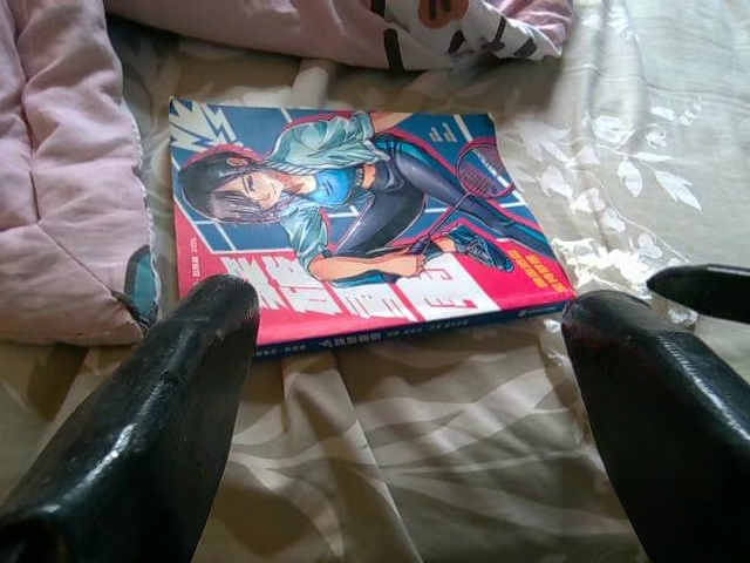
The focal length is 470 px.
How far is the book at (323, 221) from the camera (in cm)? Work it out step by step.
Physical span ≈ 20.0 cm
Endpoints: (176, 230), (528, 209)
Span in the image = √((528 - 176)² + (230 - 209)²) = 353 px
Depth = focal length × physical span / span in the image = 470 × 20.0 / 353 = 26.6 cm
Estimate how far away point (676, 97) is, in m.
0.427
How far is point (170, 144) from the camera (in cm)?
23.9
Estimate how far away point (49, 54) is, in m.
0.227
